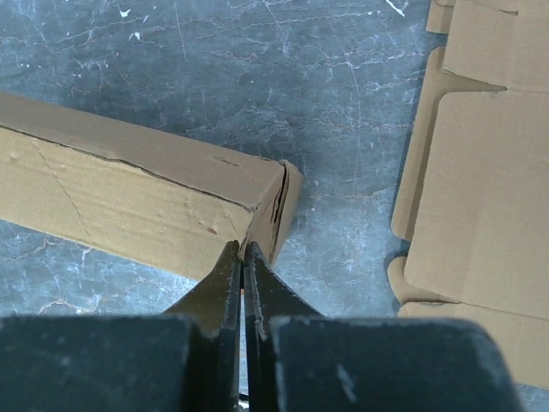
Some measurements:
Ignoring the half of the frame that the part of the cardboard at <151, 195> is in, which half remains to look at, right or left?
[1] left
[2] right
[2]

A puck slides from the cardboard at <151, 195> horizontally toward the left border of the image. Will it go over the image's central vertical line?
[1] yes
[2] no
[2]

